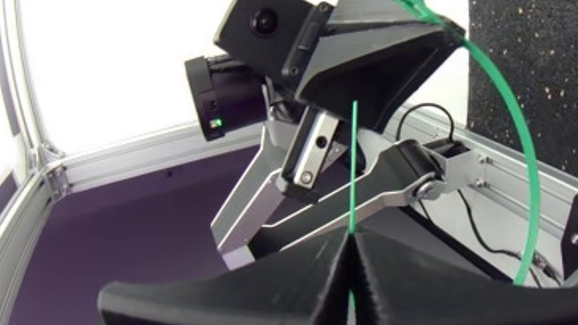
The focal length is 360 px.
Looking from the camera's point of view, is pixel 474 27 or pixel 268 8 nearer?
pixel 268 8

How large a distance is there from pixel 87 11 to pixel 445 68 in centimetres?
69.5

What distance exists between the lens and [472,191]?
0.548 meters

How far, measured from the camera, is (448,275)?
5.8cm

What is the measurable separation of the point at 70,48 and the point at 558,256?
0.933 m

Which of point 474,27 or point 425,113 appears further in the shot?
point 425,113

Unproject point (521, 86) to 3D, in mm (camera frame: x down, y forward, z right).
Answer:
(-96, 385, 296)

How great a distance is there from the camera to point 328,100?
0.554ft

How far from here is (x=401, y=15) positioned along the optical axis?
0.119 metres

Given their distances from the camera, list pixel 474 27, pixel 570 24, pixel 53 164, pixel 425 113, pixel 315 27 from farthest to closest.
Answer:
pixel 53 164, pixel 425 113, pixel 474 27, pixel 570 24, pixel 315 27

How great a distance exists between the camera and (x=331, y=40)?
6.11 inches

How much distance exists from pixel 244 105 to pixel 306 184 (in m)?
0.093

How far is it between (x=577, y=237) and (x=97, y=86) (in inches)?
33.56

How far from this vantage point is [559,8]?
0.292m

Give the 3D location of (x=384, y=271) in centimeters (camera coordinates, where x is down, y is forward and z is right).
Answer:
(2.1, 6.6, 1.8)

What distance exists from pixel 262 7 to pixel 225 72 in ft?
0.212

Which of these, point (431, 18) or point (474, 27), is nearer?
point (431, 18)

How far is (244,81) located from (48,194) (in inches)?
24.49

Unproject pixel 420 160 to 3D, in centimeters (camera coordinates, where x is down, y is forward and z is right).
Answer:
(-0.1, 47.3, 18.0)

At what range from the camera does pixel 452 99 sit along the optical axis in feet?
1.770

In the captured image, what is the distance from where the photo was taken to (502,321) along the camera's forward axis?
3.5cm

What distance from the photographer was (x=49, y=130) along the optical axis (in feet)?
2.157

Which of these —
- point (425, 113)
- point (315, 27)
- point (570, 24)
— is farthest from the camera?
point (425, 113)
